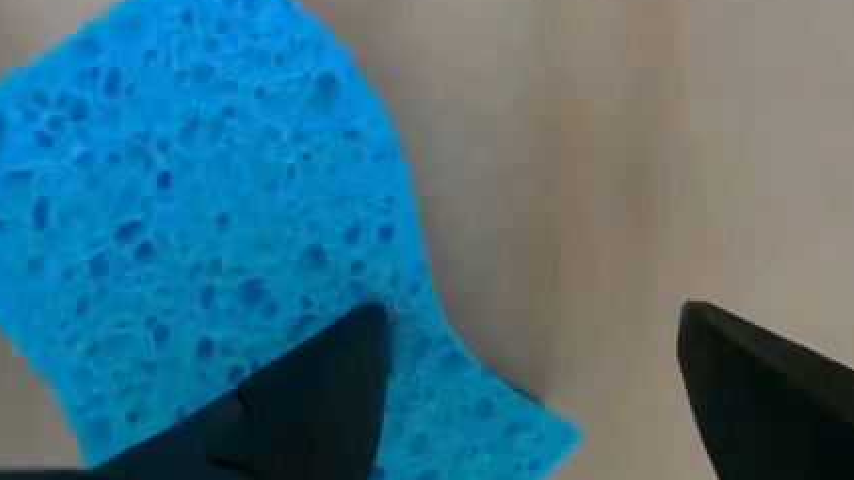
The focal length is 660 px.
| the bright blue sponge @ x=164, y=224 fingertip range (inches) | 2.4 |
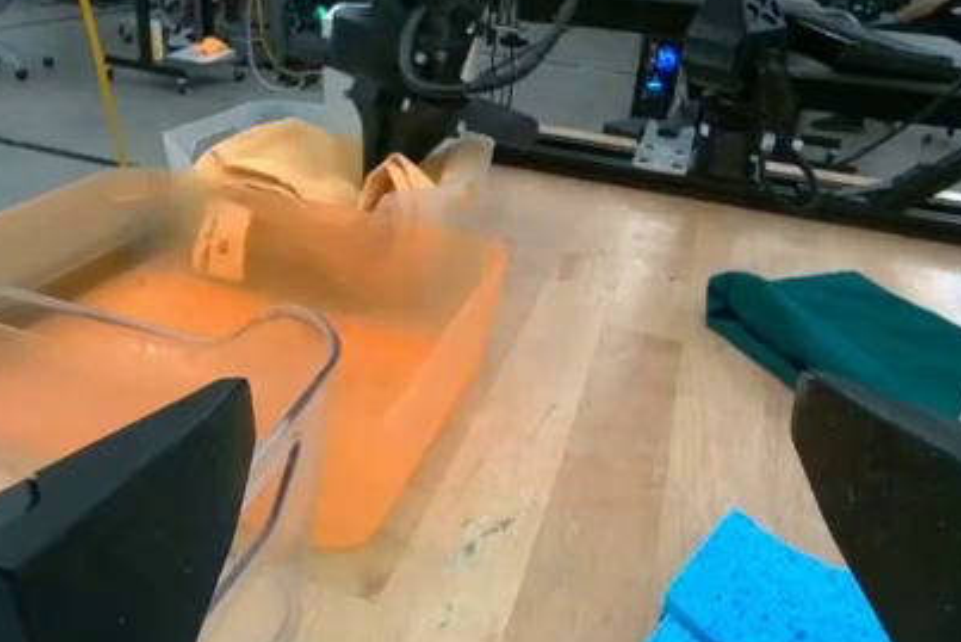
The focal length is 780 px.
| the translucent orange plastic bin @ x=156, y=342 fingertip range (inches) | 8.0 |
